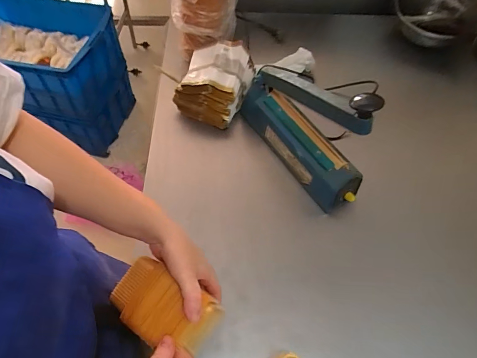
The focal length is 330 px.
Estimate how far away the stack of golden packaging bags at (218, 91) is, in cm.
74.2
